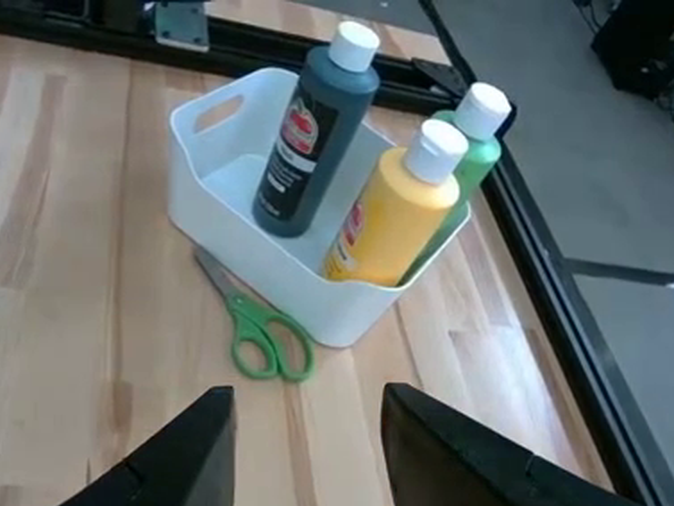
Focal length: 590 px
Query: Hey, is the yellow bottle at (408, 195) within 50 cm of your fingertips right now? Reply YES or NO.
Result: YES
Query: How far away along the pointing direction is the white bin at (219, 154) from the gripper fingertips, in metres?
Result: 0.388 m along the approach axis.
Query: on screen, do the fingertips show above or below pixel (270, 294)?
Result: The fingertips appear below pixel (270, 294) in the picture.
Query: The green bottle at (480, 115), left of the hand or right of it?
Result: Right, I think.
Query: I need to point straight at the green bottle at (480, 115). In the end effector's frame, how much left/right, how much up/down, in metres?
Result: Go 0.116 m to the right and 0.049 m up.
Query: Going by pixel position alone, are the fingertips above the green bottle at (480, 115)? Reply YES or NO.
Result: NO.
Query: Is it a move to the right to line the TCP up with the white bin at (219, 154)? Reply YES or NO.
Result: NO
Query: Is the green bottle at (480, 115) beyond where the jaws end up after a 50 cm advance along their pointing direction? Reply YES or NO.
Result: NO
